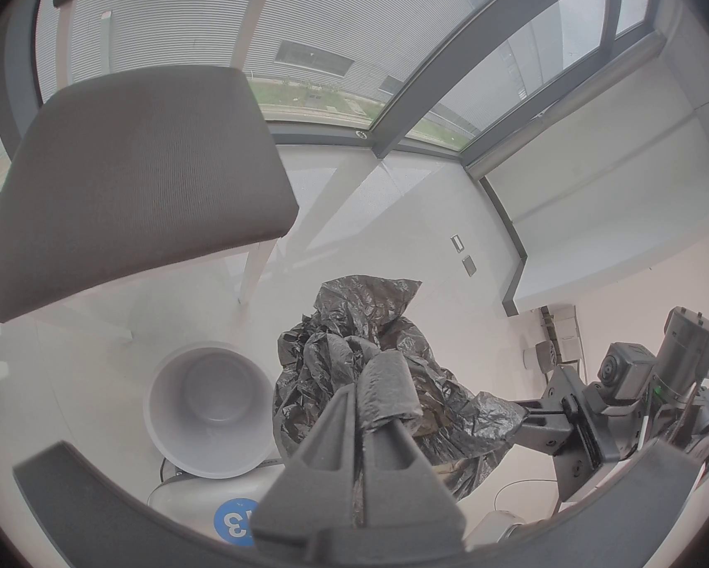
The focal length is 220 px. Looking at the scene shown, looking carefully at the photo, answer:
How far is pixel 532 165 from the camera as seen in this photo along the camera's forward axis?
4.682 ft

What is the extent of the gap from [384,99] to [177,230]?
1.168 meters

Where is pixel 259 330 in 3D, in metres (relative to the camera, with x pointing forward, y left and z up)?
(0.560, 0.262, -0.131)

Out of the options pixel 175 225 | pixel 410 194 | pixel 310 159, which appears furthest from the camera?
pixel 410 194

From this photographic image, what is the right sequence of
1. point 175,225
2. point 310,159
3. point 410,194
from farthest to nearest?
point 410,194
point 310,159
point 175,225

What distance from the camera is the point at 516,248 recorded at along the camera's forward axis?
197.3 cm

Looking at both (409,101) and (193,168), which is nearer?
(193,168)

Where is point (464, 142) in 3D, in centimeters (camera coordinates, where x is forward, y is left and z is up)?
(155.5, -99.0, 124.0)

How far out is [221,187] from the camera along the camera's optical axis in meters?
0.170

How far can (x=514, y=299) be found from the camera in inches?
56.41

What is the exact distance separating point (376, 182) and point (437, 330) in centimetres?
77.8

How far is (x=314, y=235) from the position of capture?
2.419ft

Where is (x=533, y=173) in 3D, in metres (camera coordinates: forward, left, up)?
(1.454, -1.641, 0.979)

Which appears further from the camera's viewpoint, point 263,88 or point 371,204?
point 371,204

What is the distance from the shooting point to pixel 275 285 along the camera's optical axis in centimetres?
62.1

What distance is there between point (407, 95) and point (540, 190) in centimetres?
161.3

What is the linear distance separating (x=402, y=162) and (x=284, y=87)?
0.829m

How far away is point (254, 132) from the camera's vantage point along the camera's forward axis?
0.204m

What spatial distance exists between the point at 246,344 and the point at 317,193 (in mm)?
599

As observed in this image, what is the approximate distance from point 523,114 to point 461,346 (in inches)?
75.21

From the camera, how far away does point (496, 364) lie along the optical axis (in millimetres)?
1221

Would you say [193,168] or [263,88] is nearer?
[193,168]

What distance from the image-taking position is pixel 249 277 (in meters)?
0.346
